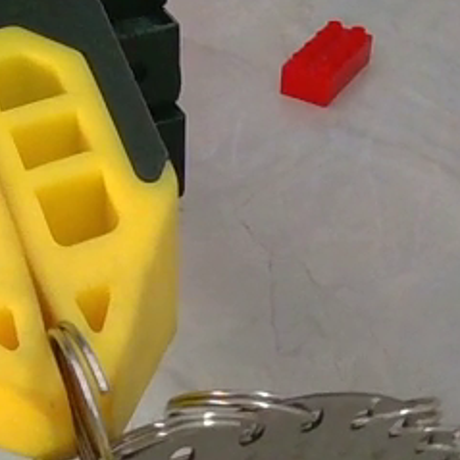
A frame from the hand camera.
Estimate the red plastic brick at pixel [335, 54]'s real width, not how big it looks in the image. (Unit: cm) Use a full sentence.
The true width of the red plastic brick at pixel [335, 54] is 3.4cm.

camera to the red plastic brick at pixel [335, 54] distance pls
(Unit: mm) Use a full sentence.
The distance from the camera to the red plastic brick at pixel [335, 54] is 456mm.

